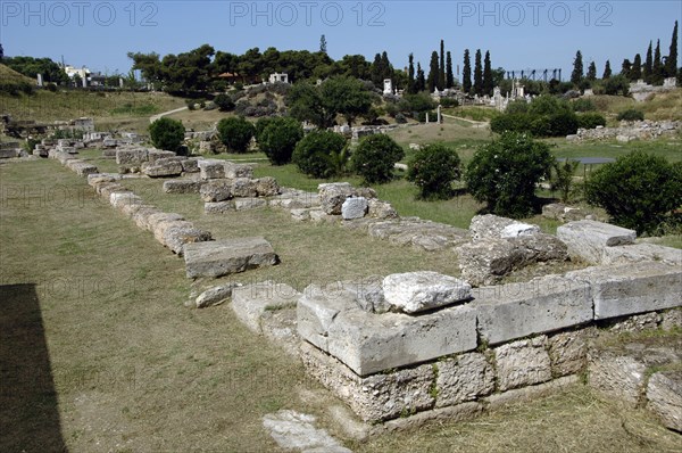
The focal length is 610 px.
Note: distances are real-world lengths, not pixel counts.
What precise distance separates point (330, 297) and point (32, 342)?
3206mm

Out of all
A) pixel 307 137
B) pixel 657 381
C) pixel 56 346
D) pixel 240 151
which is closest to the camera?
pixel 657 381

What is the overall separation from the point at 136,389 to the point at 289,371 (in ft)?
4.02

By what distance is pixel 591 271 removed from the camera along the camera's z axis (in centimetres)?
550

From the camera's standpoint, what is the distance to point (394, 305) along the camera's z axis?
4641 millimetres

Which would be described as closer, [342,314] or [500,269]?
[342,314]

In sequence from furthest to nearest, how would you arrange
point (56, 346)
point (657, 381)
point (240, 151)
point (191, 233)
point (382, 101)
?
point (382, 101)
point (240, 151)
point (191, 233)
point (56, 346)
point (657, 381)

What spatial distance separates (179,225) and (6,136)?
3292 cm

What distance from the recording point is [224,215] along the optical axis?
12391 millimetres

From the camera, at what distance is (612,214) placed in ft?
38.3

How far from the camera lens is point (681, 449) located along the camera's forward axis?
13.2 ft

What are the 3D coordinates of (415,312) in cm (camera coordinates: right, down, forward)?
(55, 63, 450)

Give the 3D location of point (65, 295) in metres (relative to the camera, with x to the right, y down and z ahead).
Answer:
(-3.40, 0.85, 7.57)

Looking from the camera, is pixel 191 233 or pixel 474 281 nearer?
pixel 474 281

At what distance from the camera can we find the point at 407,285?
4.57m

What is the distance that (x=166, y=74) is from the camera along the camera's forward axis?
71.1 metres

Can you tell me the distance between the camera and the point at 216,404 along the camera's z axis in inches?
180

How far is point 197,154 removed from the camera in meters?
27.6

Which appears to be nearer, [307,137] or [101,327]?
[101,327]

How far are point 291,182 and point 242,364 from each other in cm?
1465

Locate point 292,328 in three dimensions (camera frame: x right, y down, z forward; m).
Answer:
(-0.44, 0.94, 5.64)

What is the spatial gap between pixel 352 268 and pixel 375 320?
324 cm

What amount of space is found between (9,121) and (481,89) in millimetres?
49258
